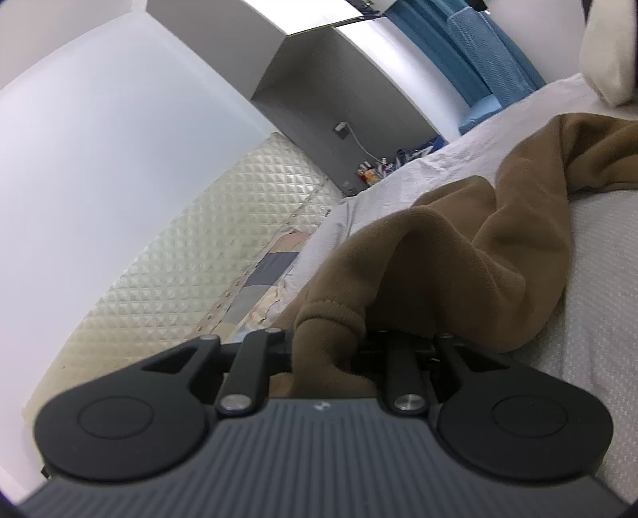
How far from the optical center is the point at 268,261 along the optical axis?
116.8 centimetres

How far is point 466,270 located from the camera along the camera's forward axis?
4.18 inches

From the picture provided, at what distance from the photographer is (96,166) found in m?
1.016

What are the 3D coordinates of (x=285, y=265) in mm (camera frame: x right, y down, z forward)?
(-133, 43, 1048)

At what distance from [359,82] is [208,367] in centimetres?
178.0

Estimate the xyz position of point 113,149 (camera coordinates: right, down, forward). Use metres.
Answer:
(-0.979, -0.488, 1.076)

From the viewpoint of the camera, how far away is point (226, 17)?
1126 millimetres

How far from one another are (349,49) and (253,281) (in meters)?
1.350

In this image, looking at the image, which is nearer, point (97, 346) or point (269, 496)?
point (269, 496)

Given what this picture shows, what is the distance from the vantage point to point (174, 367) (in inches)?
2.88

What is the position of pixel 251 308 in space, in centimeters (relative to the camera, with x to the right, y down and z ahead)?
(-22.8, 17.5, 91.2)

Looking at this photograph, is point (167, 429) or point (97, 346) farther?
point (97, 346)

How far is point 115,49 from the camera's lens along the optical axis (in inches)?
44.04

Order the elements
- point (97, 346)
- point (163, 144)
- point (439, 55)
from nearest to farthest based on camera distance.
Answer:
point (97, 346) → point (163, 144) → point (439, 55)

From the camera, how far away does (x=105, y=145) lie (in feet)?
3.448

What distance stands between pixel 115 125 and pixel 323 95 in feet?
4.026

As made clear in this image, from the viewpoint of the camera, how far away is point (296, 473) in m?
0.039

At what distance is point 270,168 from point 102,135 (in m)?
0.883

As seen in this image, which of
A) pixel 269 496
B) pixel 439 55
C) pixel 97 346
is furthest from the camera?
pixel 439 55

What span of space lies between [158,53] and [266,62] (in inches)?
29.06

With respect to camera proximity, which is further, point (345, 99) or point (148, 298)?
point (345, 99)

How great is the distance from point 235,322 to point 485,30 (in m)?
1.843

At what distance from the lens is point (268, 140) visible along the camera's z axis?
1469 millimetres
